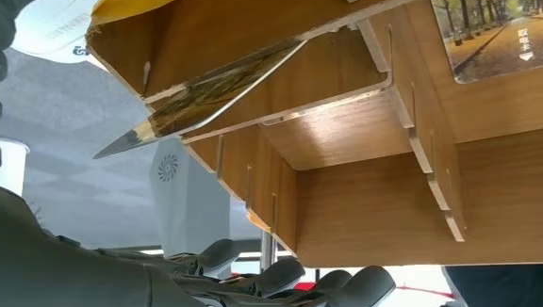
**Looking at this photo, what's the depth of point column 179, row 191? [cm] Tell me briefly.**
The camera is separated from point column 179, row 191 by 125.0 cm.

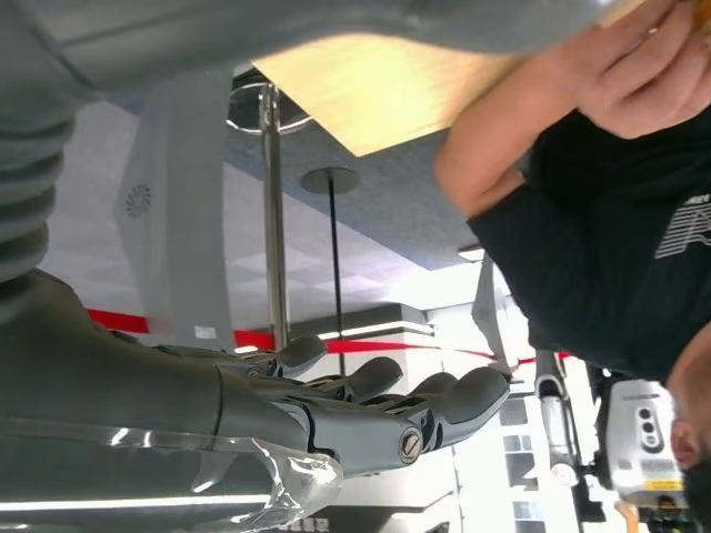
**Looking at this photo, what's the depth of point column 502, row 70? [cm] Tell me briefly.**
The camera is separated from point column 502, row 70 by 48.3 cm.

